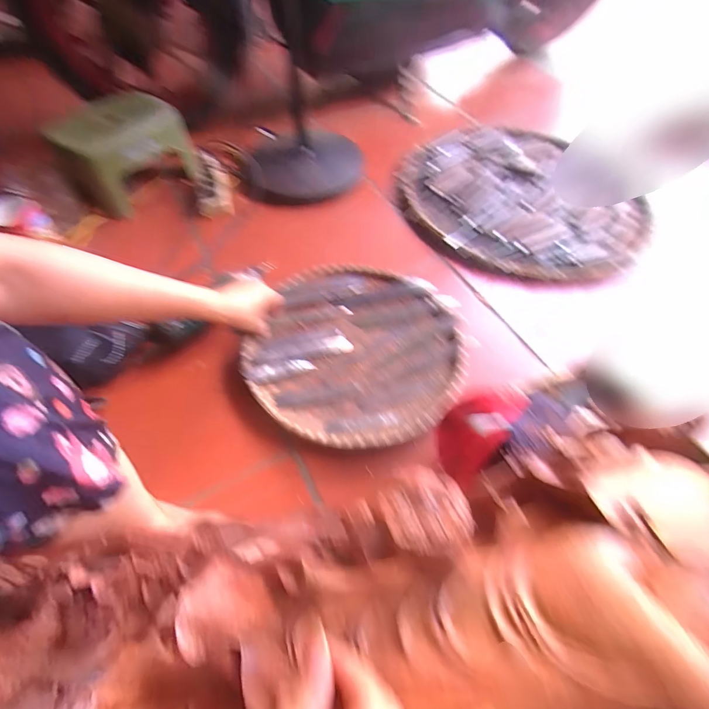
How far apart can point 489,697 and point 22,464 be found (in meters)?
0.25

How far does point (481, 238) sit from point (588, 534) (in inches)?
23.79

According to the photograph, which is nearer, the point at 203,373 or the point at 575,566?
the point at 575,566

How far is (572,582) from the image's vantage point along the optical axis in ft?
0.60

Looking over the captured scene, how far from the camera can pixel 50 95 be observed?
1062 millimetres

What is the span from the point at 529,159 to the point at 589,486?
0.87 m

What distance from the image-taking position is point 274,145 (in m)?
0.87

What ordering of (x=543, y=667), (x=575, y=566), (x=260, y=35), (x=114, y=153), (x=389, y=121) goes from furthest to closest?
(x=260, y=35)
(x=389, y=121)
(x=114, y=153)
(x=575, y=566)
(x=543, y=667)

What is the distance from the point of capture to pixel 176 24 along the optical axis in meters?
0.73

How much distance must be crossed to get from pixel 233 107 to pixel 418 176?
53.2 cm

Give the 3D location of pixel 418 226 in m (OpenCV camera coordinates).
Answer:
(0.129, -0.258, 0.725)

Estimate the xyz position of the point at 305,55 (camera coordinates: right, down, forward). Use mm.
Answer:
(-117, -715, 863)

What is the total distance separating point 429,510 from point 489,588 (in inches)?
2.38

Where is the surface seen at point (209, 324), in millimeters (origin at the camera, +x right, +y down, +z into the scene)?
(-232, -48, 578)

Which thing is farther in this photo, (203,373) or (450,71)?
(450,71)

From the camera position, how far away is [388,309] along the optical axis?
629mm

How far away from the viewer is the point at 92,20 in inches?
27.13

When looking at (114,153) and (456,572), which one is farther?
(114,153)

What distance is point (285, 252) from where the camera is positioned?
0.75 metres

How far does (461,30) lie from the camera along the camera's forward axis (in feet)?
2.85

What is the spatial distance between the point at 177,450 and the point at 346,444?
27.0 centimetres

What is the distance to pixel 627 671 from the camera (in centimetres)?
15.7

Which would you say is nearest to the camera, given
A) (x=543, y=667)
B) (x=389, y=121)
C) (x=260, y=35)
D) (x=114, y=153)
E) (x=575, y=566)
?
(x=543, y=667)
